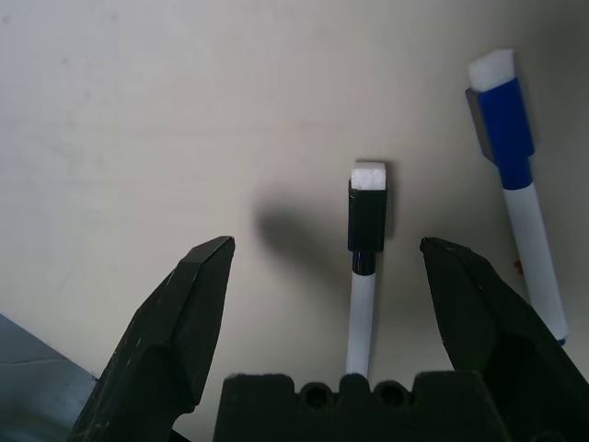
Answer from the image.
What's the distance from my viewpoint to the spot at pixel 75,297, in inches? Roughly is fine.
About 7 in

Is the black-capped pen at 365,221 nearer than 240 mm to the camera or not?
Yes

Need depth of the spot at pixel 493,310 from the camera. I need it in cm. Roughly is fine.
About 8 cm

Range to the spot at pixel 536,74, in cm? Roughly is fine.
About 10 cm

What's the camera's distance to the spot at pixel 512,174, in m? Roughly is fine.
About 0.11 m

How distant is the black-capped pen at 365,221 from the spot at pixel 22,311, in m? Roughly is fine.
About 0.17 m

